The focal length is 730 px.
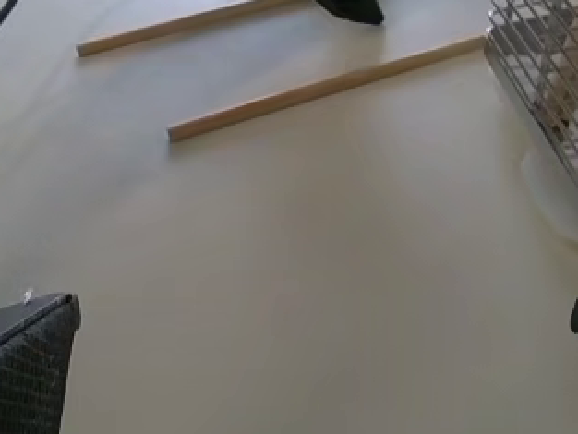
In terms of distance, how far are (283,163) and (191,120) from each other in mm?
58

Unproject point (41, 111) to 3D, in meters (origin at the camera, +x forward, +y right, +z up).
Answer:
(0.423, -0.146, 0.062)

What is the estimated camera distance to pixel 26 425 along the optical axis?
76 millimetres

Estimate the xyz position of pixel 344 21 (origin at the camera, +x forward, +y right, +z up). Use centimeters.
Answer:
(45.4, 3.3, 11.8)

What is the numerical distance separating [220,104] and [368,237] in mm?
129

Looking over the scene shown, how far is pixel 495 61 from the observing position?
409mm

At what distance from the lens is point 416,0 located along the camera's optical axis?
45.9cm

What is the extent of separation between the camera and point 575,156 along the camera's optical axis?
0.355 m

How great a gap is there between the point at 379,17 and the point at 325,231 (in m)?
0.168

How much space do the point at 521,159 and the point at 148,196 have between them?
182 millimetres

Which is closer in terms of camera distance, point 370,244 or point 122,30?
point 370,244

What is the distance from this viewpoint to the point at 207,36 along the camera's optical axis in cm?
45.7

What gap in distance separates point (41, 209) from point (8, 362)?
1.034 feet

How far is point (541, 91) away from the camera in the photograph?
0.371 meters

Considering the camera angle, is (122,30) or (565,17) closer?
(565,17)

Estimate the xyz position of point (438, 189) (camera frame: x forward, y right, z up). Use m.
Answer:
(0.352, 0.069, 0.013)

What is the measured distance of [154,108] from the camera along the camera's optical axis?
1.363 ft

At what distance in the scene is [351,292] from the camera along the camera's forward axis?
0.315 metres

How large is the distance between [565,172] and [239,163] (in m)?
0.156

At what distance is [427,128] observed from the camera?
0.382m
